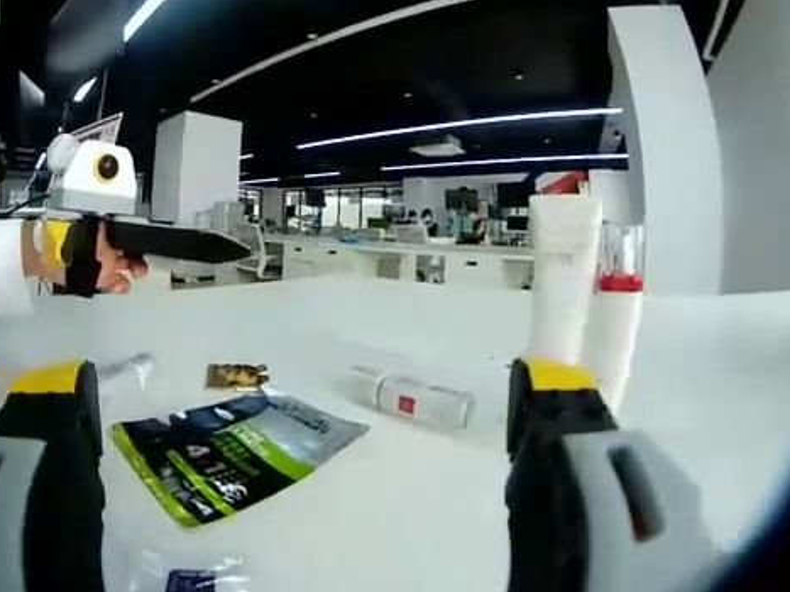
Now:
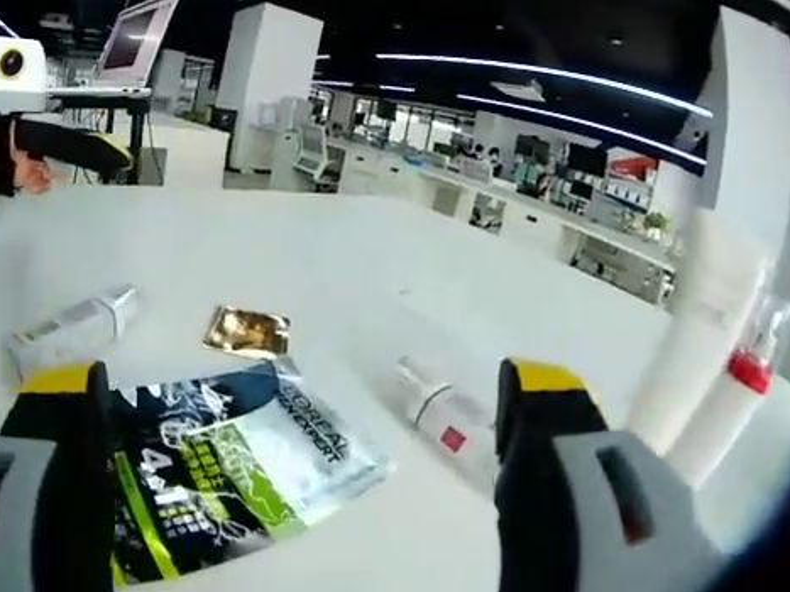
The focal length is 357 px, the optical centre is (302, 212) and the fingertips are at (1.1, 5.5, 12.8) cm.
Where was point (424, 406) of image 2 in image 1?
[378, 390]
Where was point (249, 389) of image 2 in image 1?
[248, 405]
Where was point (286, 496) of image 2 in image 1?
[294, 456]
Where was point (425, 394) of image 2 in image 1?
[377, 382]
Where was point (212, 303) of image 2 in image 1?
[206, 363]
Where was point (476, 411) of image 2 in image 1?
[419, 383]
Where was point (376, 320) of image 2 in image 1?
[334, 355]
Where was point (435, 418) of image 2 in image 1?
[390, 396]
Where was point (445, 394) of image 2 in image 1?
[393, 378]
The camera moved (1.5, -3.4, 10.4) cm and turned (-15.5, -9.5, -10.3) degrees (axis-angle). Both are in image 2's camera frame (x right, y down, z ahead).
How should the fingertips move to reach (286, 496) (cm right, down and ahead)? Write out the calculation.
Match in image 1: (294, 456)
Lens distortion: too large to triangulate
Estimated depth ≈ 13.5 cm
Right of the camera ≈ -0.8 cm
Down from the camera ≈ 14.0 cm
Offset = (right, down, depth) - fingertips = (-0.8, 14.0, 13.5) - (1.1, 5.5, 12.8) = (-1.9, 8.5, 0.7) cm
Between the fingers? no
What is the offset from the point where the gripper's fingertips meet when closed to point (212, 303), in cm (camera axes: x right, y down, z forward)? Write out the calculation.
Match in image 1: (206, 363)
Lens distortion: too large to triangulate
Estimated depth ≈ 31.2 cm
Right of the camera ≈ -8.2 cm
Down from the camera ≈ 8.3 cm
Offset = (right, down, depth) - fingertips = (-8.2, 8.3, 31.2) - (1.1, 5.5, 12.8) = (-9.3, 2.8, 18.4) cm
Between the fingers? no
